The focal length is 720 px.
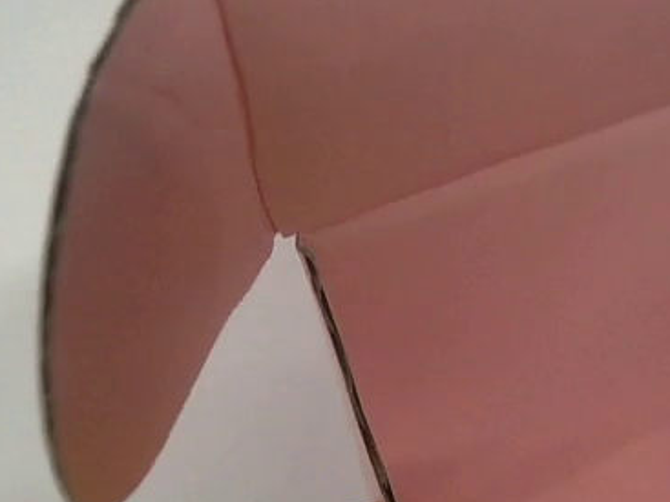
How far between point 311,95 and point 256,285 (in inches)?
6.79

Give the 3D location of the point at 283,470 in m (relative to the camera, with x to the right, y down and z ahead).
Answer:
(-0.015, 0.064, 0.206)

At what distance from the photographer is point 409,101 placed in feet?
0.288

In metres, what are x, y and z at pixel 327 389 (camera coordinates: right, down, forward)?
(-0.002, 0.043, 0.221)

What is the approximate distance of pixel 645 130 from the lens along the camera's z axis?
0.106 meters

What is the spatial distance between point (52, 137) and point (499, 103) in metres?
0.262

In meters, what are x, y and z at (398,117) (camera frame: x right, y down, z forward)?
(0.008, -0.016, 0.089)

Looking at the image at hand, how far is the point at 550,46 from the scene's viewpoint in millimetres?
91

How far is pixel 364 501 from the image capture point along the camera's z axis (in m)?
0.197

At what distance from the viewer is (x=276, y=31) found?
7.7 cm

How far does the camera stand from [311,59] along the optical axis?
0.080 metres

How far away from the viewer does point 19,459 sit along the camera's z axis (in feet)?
0.721

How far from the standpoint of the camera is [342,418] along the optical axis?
0.214 m

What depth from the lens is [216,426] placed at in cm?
21.8

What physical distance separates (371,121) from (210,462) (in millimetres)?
152

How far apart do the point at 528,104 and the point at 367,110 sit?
0.024 m
